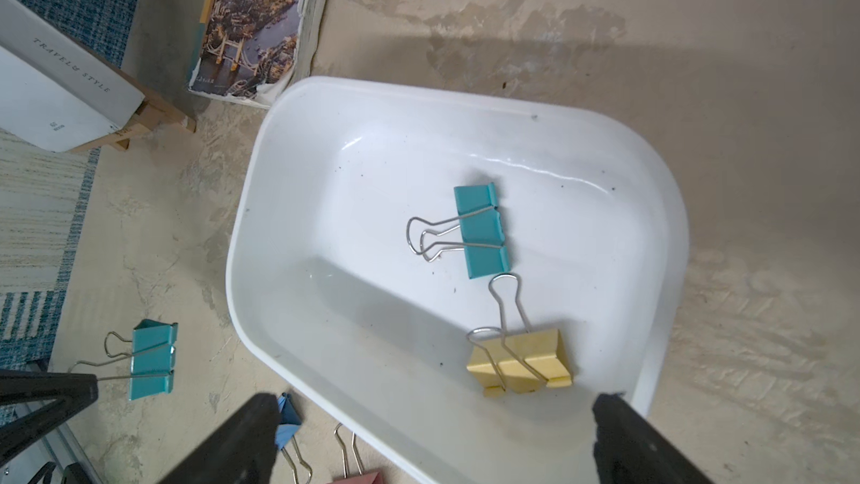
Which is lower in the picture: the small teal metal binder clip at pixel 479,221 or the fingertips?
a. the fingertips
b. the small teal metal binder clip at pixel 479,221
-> a
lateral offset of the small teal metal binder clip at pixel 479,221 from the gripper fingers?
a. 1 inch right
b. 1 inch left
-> a
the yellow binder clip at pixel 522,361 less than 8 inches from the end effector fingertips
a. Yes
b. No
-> a
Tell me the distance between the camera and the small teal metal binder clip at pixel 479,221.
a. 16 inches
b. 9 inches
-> b
